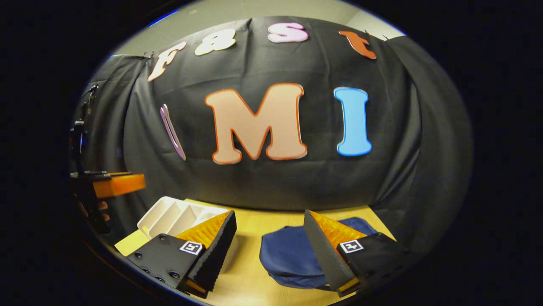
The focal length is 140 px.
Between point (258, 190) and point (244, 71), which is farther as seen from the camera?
point (258, 190)

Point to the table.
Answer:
[250,271]

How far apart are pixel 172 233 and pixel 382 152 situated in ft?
2.745

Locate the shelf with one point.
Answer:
[178, 214]

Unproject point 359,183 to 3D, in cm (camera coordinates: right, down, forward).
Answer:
(37.5, 13.1, 48.3)

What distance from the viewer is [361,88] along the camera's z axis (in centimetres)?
38.0

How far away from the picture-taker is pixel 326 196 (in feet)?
1.723

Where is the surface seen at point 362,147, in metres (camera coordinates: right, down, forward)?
(0.347, -0.041, 0.433)

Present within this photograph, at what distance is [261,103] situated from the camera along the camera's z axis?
41.3 cm

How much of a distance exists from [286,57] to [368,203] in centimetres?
82.8

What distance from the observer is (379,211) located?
507 mm

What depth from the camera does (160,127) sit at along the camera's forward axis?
461 mm

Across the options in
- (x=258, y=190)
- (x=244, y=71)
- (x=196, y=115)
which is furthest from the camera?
(x=258, y=190)

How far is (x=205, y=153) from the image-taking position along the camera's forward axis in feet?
1.614

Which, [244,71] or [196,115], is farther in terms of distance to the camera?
[196,115]

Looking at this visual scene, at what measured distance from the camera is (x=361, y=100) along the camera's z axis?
0.390 m

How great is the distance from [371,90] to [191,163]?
2.779ft

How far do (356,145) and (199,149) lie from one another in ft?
2.002

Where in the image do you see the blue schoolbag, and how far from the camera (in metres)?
(288, 254), 0.296 metres

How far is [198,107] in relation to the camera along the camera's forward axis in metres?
0.435
